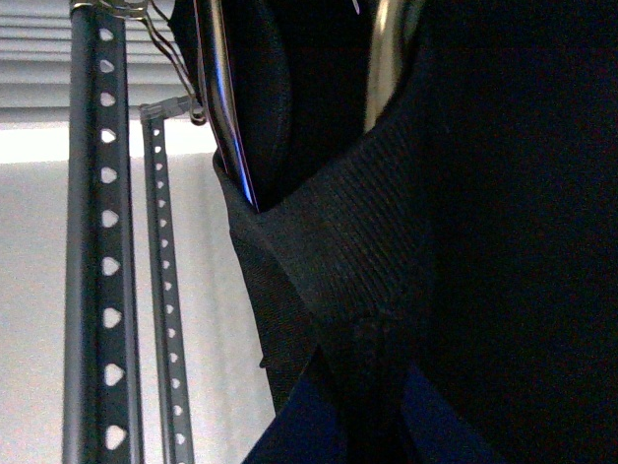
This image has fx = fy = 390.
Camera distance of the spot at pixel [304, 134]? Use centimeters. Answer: 13 cm
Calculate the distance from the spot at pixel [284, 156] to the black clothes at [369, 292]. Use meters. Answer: 0.07 m
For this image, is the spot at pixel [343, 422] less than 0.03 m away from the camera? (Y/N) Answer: N
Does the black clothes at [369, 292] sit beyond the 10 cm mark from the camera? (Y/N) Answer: N
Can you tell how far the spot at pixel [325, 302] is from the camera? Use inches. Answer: 3 in
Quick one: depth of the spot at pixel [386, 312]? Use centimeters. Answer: 6 cm
